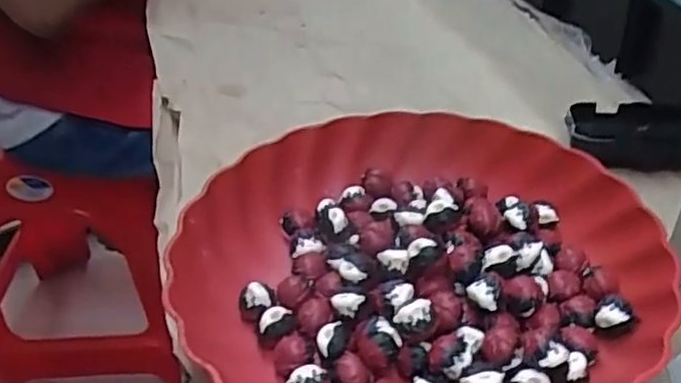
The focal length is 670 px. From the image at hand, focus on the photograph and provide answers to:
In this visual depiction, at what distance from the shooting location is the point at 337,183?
41.7cm

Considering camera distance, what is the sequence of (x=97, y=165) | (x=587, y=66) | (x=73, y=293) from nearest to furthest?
1. (x=587, y=66)
2. (x=97, y=165)
3. (x=73, y=293)

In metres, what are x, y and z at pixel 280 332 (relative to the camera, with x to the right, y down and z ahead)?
(-0.030, 0.071, 0.337)

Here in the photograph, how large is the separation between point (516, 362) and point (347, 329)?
83mm

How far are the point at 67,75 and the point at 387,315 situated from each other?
1.902ft

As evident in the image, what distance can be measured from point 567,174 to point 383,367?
165 millimetres

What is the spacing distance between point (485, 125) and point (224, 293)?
7.44 inches

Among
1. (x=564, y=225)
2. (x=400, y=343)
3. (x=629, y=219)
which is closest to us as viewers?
(x=400, y=343)

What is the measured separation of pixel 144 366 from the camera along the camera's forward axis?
1.107m

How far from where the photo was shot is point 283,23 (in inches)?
24.48

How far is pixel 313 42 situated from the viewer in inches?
24.52

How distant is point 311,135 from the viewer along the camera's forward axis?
413 millimetres

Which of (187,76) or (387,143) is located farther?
(187,76)

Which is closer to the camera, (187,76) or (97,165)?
(187,76)

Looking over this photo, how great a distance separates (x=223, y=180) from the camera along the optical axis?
0.367 m

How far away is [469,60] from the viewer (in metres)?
0.576

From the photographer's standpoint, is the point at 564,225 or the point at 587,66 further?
the point at 587,66

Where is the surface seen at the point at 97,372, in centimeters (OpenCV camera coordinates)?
(-39.6, 29.8, 111.8)

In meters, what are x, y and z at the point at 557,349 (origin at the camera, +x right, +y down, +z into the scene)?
(0.097, 0.071, 0.291)

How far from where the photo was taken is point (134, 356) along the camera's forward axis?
1.097 meters

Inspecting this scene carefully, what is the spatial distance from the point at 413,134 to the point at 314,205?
0.258ft

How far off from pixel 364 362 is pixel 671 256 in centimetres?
15.4

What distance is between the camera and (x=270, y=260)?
39.5 centimetres
